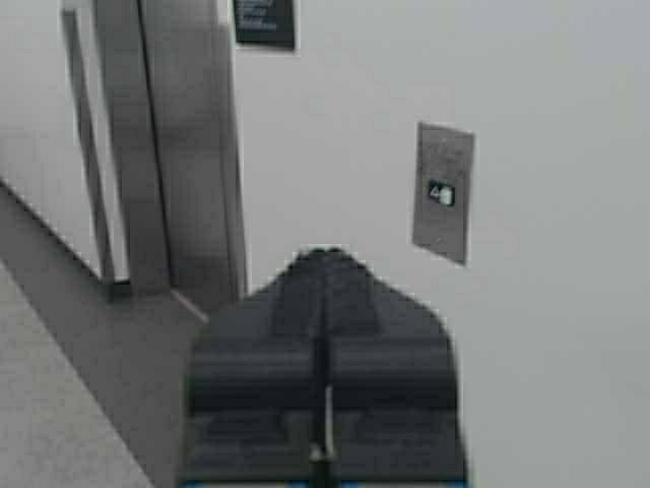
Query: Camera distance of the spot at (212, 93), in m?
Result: 2.026 m
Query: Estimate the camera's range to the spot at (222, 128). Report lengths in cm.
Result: 202.2 cm
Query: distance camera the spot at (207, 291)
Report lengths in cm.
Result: 241.5 cm
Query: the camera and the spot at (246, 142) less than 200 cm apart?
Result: Yes
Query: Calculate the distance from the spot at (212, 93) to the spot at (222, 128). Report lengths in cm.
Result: 11.5 cm
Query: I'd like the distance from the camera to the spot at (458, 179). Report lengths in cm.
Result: 93.5 cm
